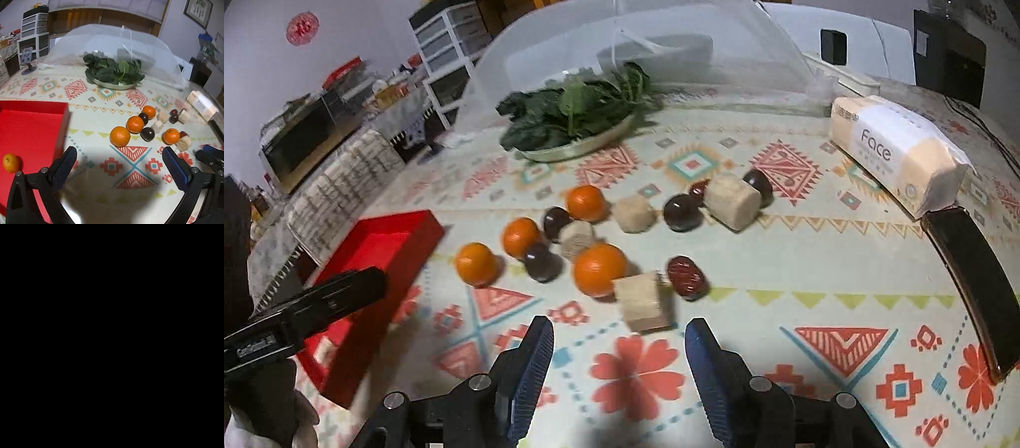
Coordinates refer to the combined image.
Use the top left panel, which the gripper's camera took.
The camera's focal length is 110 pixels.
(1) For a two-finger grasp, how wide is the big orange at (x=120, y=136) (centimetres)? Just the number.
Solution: 4
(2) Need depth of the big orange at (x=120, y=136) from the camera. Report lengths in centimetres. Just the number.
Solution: 17
